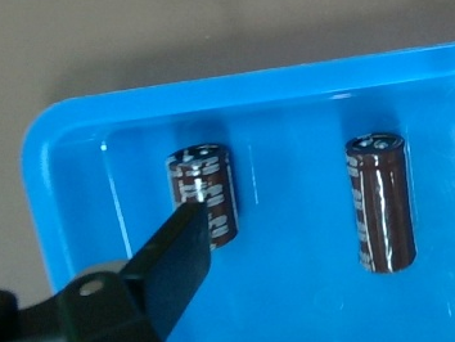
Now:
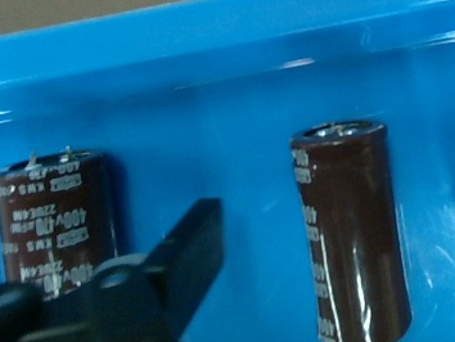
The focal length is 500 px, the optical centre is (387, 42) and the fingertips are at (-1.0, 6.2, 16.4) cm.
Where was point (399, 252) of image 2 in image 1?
[409, 216]
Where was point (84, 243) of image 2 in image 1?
[221, 203]
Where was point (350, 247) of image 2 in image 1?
[380, 214]
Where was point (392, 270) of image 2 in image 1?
[406, 227]
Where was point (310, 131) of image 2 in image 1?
[356, 141]
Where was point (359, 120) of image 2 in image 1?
[387, 132]
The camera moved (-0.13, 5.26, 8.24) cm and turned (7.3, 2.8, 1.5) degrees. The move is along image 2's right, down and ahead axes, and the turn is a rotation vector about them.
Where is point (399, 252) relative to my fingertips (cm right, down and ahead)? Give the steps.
In image 1: (409, 216)
Lens distortion: small
Corrected for the turn = (409, 216) rotated by (-7.3, -2.8, -1.5) degrees = (391, 291)
Parallax in y = 291 − 252 = 39 px
Pixels from centre = 291 − 42 = 249 px
Depth = (focal length × move down − pixels from centre × move ahead) / parallax = (500 × 5.26 − 249 × 8.24) / 39 = (2630 − 2051.76) / 39 = 578.24 / 39 = 14.8 cm
Right of the camera = (x − centre x) × depth / focal length = (399 − 387) × 14.8 / 500 = 0.4 cm
Down from the camera = (y − centre y) × depth / focal length = (252 − 42) × 14.8 / 500 = 6.2 cm
Offset = (right, down, depth) − fingertips = (0.4, 6.2, 14.8) − (-1.0, 6.2, 16.4) = (1.4, 0.0, -1.6) cm
Between the fingers? yes
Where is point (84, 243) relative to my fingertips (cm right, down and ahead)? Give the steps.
In image 1: (221, 203)
Lens distortion: small
Corrected for the turn = (221, 203) rotated by (-7.3, -2.8, -1.5) degrees = (189, 286)
Parallax in x = 189 − 84 = 105 px
Pixels from centre = 189 − 387 = -198 px
Depth = (focal length × move right − pixels from centre × move ahead) / parallax = (500 × (-0.13) − (-198) × 8.24) / 105 = (-65 − (-1631.52)) / 105 = 1566.52 / 105 = 14.9 cm
Right of the camera = (x − centre x) × depth / focal length = (84 − 387) × 14.9 / 500 = -9.0 cm
Down from the camera = (y − centre y) × depth / focal length = (243 − 42) × 14.9 / 500 = 6.0 cm
Offset = (right, down, depth) − fingertips = (-9.0, 6.0, 14.9) − (-1.0, 6.2, 16.4) = (-8.0, -0.2, -1.5) cm
Between the fingers? no
